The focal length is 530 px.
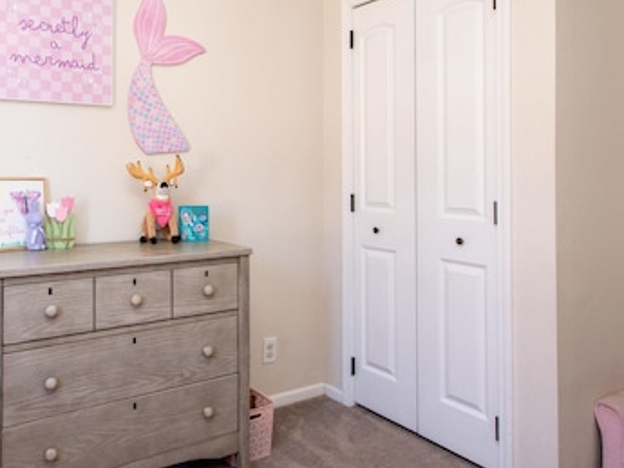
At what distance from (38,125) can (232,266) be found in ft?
3.27

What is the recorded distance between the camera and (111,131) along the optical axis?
7.34 ft

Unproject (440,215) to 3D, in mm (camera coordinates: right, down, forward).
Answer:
(563, -90, 2566)

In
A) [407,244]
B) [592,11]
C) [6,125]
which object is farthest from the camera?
[407,244]

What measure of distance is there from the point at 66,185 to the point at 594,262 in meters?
2.19

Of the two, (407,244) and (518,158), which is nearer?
(518,158)

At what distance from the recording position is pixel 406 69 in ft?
8.70

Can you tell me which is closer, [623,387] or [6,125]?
[6,125]

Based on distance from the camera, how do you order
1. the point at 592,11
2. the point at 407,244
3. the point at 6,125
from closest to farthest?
the point at 6,125, the point at 592,11, the point at 407,244

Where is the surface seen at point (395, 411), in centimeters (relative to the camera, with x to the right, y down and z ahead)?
(39, 89, 285)

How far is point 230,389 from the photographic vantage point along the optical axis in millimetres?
2178

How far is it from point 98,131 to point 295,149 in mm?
1121

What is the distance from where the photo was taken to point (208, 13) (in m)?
2.52

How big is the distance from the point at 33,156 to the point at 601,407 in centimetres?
250

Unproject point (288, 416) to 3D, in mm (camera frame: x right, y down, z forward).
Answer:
(-145, 954, 2864)

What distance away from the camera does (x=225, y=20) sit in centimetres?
258

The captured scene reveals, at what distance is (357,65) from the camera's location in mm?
2874

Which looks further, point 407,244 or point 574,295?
point 407,244

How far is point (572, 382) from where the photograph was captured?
7.46ft

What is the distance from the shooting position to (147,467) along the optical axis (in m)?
1.95

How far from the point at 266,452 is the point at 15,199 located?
1.56 metres

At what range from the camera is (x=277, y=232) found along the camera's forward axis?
114 inches

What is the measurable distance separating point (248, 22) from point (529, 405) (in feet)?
7.03
